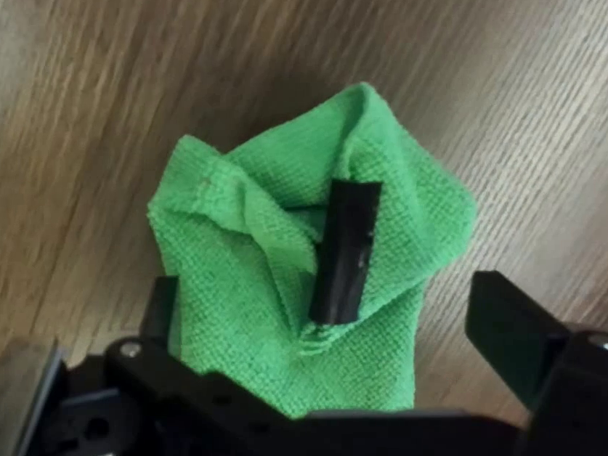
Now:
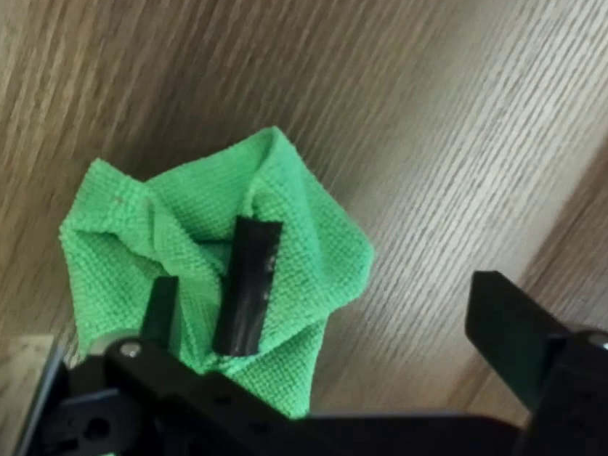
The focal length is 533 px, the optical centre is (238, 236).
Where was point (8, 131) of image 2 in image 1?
[128, 86]
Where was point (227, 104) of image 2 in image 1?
[346, 57]
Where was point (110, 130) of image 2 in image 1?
[228, 85]
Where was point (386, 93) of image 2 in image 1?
[508, 44]
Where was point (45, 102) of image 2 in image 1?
[166, 55]
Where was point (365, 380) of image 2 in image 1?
[466, 352]
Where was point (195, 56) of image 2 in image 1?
[318, 5]
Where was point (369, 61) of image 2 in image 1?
[494, 9]
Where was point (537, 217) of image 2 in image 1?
out of view
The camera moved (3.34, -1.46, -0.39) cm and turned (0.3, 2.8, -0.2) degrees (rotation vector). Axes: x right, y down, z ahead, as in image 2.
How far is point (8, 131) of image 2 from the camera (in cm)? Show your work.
In image 1: (128, 86)
Lens distortion: small
Corrected for the turn = (128, 86) rotated by (-0.3, -2.8, 0.2) degrees = (101, 87)
Parallax in x = 101 - 8 = 93 px
Pixels from centre = 101 - 238 = -137 px
Depth = (focal length * move right - pixels from centre * move ahead) / parallax = (533 * 3.34 - (-137) * (-0.39)) / 93 = (1780.22 - 53.43) / 93 = 1726.79 / 93 = 18.6 cm
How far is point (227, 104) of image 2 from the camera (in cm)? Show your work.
In image 1: (346, 57)
Lens distortion: small
Corrected for the turn = (346, 57) rotated by (-0.3, -2.8, 0.2) degrees = (320, 62)
Parallax in x = 320 - 227 = 93 px
Pixels from centre = 320 - 238 = 82 px
Depth = (focal length * move right - pixels from centre * move ahead) / parallax = (533 * 3.34 - 82 * (-0.39)) / 93 = (1780.22 - (-31.98)) / 93 = 1812.2 / 93 = 19.5 cm
